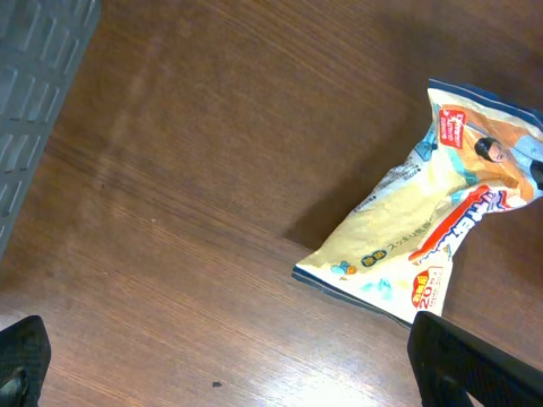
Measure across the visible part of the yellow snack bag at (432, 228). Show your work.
Physical span ~ 17.5 cm
Endpoints: (374, 308), (519, 109)
Span in pixels = sqrt((519 - 374)**2 + (308 - 109)**2) = 246 px
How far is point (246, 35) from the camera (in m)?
0.301
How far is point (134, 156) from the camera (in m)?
0.310
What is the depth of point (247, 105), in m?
0.307
